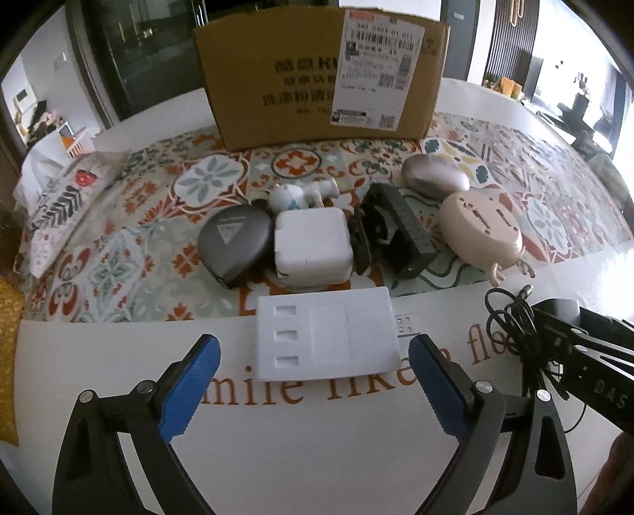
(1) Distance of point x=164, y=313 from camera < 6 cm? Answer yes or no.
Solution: No.
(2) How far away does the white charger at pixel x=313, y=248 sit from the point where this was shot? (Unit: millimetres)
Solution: Approximately 134 mm.
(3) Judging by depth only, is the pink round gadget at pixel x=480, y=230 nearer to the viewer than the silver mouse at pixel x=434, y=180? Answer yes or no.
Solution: Yes.
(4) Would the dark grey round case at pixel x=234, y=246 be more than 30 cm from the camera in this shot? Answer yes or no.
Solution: No.
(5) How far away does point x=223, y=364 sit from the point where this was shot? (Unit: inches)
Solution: Point x=223, y=364 sits about 5.2 in away.
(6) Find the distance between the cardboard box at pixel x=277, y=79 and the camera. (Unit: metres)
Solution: The cardboard box at pixel x=277, y=79 sits about 0.174 m away.
